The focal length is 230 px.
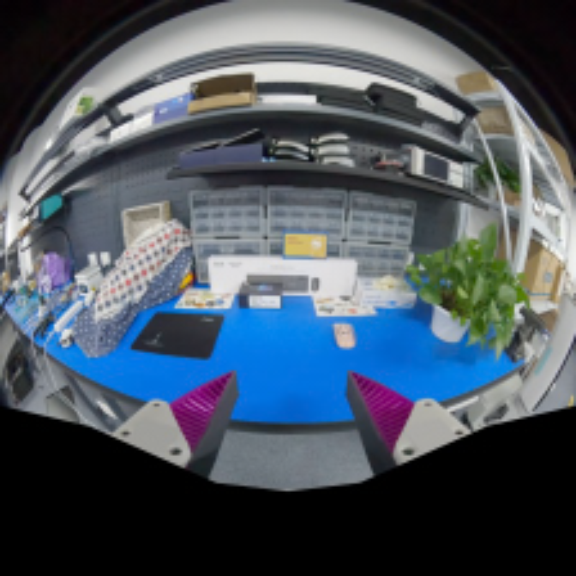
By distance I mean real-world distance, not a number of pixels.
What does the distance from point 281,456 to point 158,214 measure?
1.354 metres

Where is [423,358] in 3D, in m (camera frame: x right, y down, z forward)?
(0.367, 0.195, 0.512)

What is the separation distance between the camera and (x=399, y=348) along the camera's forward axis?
0.562 m

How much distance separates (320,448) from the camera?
957 mm

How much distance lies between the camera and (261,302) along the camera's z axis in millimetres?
741

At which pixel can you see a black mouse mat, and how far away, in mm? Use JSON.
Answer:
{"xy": [178, 333], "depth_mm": 604}

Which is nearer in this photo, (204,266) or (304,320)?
(304,320)

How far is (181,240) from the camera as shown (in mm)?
853

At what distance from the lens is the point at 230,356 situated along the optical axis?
21.06 inches

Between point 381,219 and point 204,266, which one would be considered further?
point 204,266

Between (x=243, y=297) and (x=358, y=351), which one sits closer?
(x=358, y=351)

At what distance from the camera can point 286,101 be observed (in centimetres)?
57.9

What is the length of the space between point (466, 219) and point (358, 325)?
86.1 cm

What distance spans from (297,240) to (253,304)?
0.260 metres

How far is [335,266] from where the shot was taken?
0.785 meters

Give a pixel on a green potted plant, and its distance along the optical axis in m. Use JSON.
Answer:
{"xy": [469, 284], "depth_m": 0.466}

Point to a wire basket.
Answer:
(145,219)

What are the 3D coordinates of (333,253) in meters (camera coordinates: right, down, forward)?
(0.168, -0.128, 0.834)

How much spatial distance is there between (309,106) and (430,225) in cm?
78.9

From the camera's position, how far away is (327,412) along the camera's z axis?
388 mm

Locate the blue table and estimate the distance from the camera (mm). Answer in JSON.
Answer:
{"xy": [284, 361], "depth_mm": 526}

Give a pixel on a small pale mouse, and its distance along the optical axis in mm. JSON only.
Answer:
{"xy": [345, 333], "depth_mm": 598}
